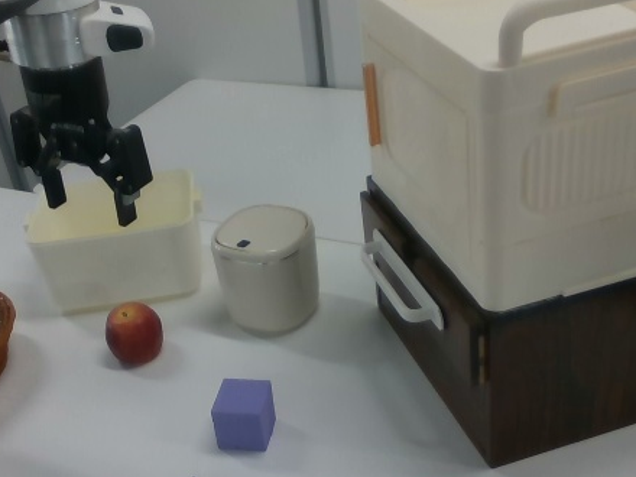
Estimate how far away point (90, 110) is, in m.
0.810
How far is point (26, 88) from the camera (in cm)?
80.5
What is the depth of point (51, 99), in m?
0.793
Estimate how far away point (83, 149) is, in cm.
83.1
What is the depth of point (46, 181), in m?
0.894
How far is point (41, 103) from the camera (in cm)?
79.9
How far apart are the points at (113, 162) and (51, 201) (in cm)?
10.0
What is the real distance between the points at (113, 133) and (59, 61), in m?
0.084
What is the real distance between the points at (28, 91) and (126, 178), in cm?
11.8
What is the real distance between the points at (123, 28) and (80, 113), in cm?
8.7
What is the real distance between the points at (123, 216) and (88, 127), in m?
0.094
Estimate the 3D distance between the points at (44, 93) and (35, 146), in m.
0.120
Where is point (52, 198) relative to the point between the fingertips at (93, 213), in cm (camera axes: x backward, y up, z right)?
-0.6, 1.5, -4.3
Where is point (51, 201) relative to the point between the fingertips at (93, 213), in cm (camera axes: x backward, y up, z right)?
-0.5, 1.2, -4.4
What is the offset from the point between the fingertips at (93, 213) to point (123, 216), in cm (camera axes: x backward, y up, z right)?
3.5, -0.6, 3.8
